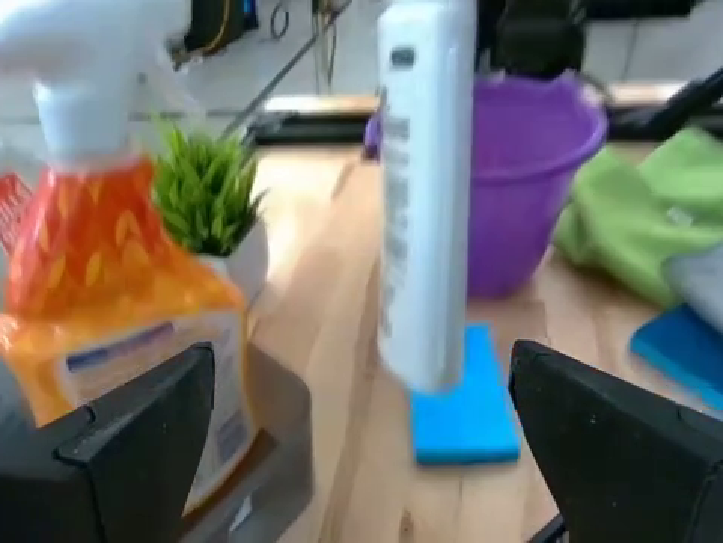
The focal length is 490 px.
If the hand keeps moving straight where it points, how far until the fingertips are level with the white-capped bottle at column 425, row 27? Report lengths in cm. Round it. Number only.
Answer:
8
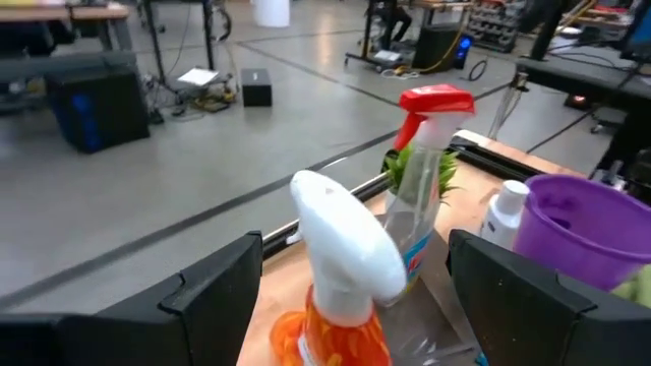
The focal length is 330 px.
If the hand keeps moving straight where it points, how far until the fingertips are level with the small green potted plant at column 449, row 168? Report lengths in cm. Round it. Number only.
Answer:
36
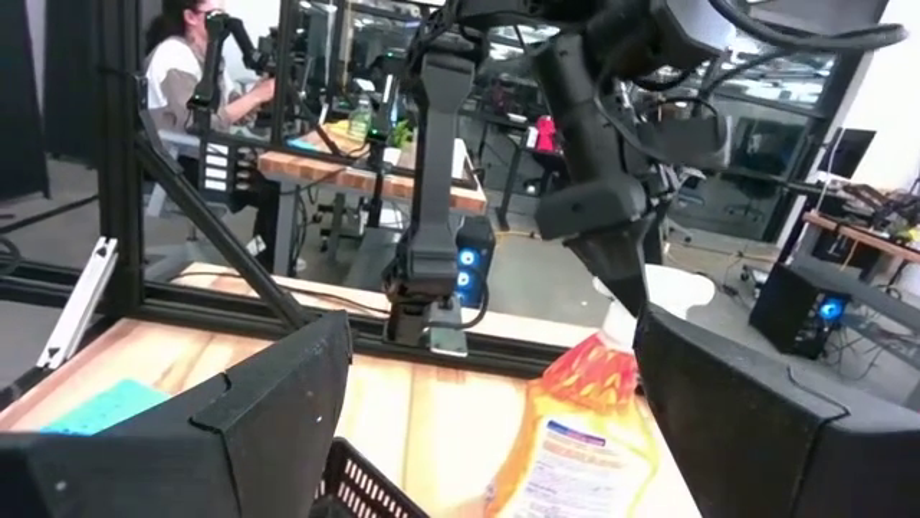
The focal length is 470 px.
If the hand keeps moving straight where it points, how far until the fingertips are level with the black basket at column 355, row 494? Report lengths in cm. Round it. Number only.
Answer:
20
